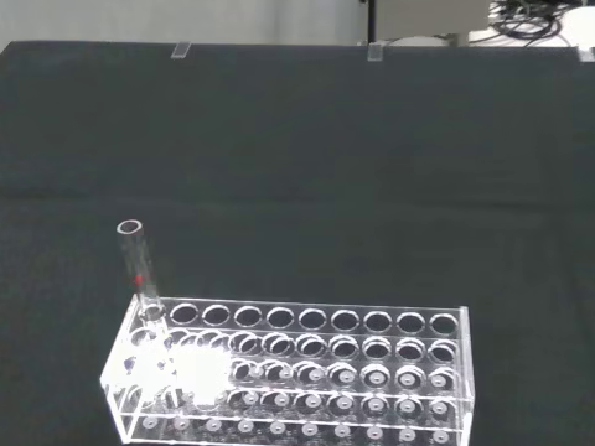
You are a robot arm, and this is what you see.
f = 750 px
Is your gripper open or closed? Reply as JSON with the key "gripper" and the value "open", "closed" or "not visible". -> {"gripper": "not visible"}
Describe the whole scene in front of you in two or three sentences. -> A clear plastic rack with rows of round holes sits on a dark cloth, with a bright glare on its left side. A single clear test tube with a small red mark stands in the back left corner of the rack. In the background, the far edge of the cloth is held with pieces of tape, and some tangled dark cables are visible at the top right.
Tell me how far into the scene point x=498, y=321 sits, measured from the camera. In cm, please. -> 63.1 centimeters
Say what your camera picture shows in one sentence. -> The picture shows a clear test tube standing in a mostly empty clear plastic rack on a dark cloth.
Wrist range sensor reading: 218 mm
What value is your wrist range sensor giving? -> My wrist range sensor reads 218 mm.
